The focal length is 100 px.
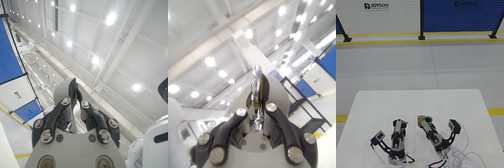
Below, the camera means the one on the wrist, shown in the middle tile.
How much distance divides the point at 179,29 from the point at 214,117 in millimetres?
4648

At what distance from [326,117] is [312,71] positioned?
1852 millimetres

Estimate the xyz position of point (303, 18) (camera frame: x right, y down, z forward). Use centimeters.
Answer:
(255.1, -324.9, 490.9)

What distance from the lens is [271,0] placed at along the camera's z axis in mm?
3790

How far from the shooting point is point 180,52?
4.02 m

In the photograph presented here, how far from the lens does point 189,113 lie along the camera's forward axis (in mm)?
4738

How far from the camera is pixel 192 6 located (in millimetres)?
3222

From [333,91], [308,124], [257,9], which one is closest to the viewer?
[308,124]

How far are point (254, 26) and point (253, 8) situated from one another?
632 mm

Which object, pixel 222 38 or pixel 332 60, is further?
pixel 222 38

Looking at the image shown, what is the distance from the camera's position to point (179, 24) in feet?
11.10

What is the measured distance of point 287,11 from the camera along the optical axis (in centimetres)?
453.7

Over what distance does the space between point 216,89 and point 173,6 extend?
4075 millimetres

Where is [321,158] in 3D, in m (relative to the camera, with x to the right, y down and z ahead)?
(0.291, 0.317, 0.389)

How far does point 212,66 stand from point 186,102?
7.740 ft

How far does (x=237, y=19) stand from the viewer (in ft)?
12.72

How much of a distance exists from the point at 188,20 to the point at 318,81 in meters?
4.91

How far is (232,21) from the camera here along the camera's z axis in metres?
3.88

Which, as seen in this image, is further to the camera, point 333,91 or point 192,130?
point 192,130

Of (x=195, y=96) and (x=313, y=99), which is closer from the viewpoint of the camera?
(x=313, y=99)

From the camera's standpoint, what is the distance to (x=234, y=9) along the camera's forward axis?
388.1 centimetres

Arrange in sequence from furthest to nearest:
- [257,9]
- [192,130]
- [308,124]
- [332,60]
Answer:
1. [192,130]
2. [257,9]
3. [332,60]
4. [308,124]

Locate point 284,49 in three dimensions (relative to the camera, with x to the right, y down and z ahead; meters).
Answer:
(1.838, -1.907, 5.752)
